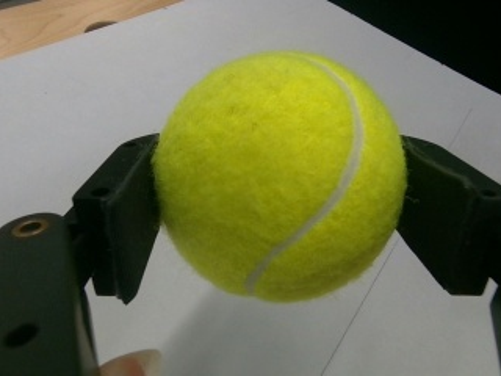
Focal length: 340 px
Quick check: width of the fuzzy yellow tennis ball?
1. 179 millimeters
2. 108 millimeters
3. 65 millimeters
3. 65 millimeters

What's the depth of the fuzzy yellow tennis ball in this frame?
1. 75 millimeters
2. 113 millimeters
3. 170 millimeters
1. 75 millimeters

